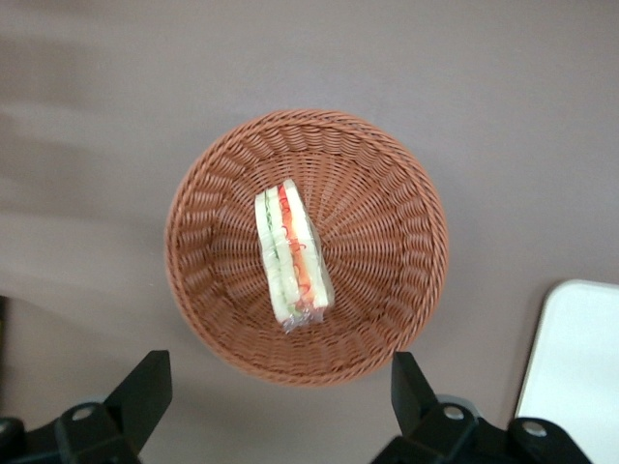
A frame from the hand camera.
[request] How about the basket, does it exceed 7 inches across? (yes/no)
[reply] Yes
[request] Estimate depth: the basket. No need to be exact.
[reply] ~17 inches
